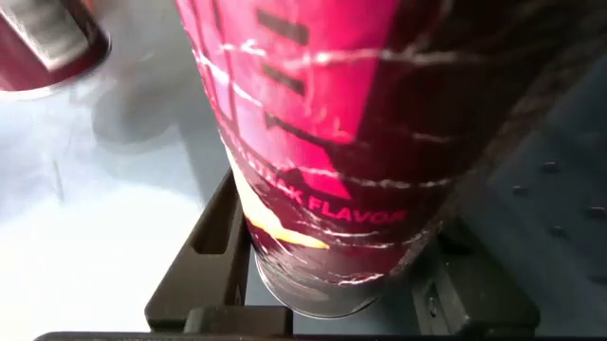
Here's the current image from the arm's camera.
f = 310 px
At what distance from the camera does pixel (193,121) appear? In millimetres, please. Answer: ~226 mm
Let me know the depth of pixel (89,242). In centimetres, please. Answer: ~18.7 cm
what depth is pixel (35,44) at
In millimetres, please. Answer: ~162 mm
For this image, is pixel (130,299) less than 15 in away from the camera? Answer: yes
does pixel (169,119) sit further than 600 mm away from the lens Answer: no
